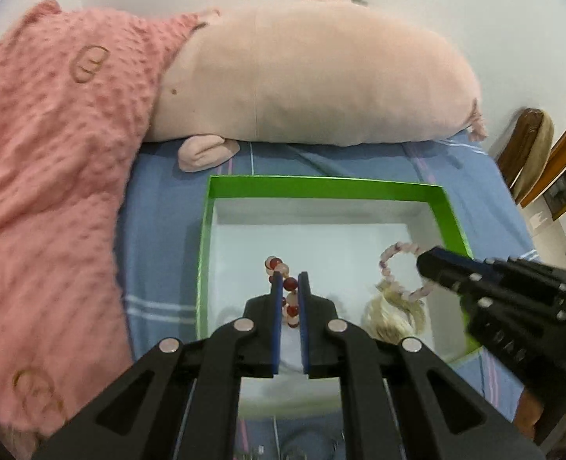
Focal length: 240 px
In camera coordinates, the pink plush pig at (312,74) has a depth of 25.3 centimeters.
The actual distance between the pink plush pig at (312,74) and the green box at (327,188) is close to 15.0 centimeters.
The point at (262,274) lies at roughly 25.1 centimeters from the camera.
